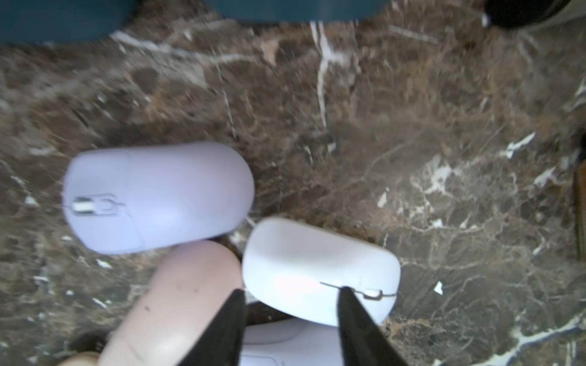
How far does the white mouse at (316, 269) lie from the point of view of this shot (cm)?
The camera is 13.5 cm from the white mouse at (316, 269).
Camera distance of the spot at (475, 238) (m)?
Depth: 0.165 m.
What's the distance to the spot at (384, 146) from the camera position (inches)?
I'd say 6.0 in.
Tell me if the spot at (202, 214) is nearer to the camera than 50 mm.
no
